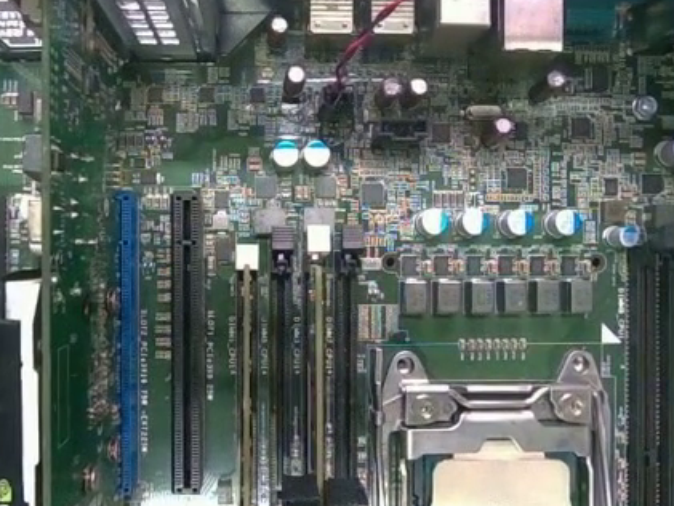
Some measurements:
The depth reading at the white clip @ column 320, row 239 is 181 mm.
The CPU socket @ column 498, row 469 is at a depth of 198 mm.
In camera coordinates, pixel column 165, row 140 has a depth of 195 mm.
